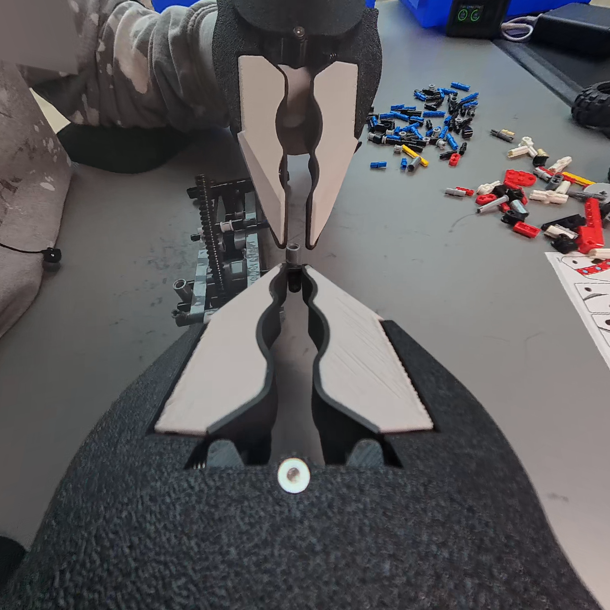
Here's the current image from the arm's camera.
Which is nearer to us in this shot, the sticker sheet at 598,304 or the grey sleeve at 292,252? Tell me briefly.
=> The grey sleeve, it seems.
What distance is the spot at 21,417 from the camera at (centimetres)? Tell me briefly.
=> Maybe 18.1 cm.
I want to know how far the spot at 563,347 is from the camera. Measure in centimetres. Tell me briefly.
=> Close to 17.9 cm.
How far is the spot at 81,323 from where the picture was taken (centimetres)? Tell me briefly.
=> It's about 21.5 cm away.
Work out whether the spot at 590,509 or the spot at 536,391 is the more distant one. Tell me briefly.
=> the spot at 536,391
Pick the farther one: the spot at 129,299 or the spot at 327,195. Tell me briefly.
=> The spot at 129,299 is farther.
